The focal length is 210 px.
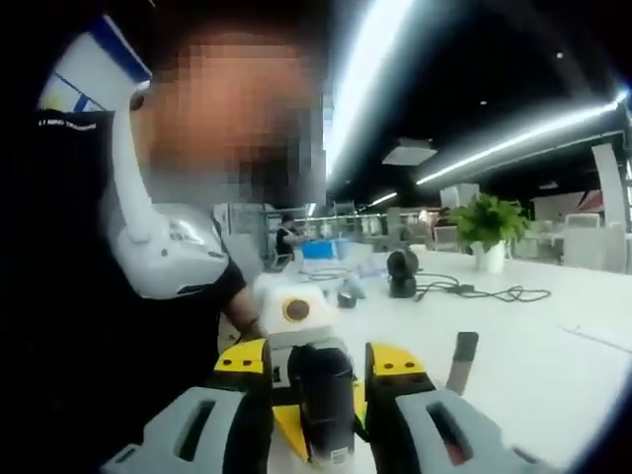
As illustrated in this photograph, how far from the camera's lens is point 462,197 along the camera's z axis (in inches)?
153.67

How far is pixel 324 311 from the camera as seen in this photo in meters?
0.216

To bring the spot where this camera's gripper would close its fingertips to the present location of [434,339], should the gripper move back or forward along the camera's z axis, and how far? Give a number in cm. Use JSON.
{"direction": "forward", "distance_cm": 17.6}

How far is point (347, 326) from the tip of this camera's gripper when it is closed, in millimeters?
313

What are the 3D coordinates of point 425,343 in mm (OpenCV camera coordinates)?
(168, 167, 298)

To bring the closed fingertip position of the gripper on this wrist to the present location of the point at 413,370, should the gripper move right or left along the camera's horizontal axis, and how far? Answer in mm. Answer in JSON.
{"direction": "right", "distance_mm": 26}

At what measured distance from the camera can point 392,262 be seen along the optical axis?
0.583m

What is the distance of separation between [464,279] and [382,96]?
2616 mm

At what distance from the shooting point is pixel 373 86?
1.992m

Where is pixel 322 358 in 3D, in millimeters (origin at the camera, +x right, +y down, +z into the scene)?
(-2, 58, 96)

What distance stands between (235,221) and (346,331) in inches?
148.34

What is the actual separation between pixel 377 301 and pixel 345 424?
48.9cm

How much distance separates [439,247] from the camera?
3.036m

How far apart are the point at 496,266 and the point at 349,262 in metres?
0.914

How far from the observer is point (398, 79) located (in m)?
1.806

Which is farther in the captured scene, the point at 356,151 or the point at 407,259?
the point at 356,151

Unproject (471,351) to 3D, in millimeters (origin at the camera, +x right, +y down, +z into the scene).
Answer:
(149, 109, 156)

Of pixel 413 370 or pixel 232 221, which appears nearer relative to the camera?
pixel 413 370

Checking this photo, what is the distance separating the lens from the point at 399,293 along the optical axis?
22.06 inches

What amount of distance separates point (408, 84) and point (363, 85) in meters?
0.595

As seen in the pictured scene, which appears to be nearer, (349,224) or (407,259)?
(407,259)

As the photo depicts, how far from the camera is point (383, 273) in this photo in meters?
0.828

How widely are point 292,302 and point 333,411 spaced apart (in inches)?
5.02

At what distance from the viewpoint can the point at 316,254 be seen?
4.959ft

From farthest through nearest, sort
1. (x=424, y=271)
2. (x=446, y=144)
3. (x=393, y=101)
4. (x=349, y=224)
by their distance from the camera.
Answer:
(x=349, y=224), (x=446, y=144), (x=393, y=101), (x=424, y=271)

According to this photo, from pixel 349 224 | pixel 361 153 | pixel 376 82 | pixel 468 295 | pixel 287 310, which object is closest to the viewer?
pixel 287 310

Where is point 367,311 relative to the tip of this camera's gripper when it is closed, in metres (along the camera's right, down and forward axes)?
(0.092, 0.110, 0.365)
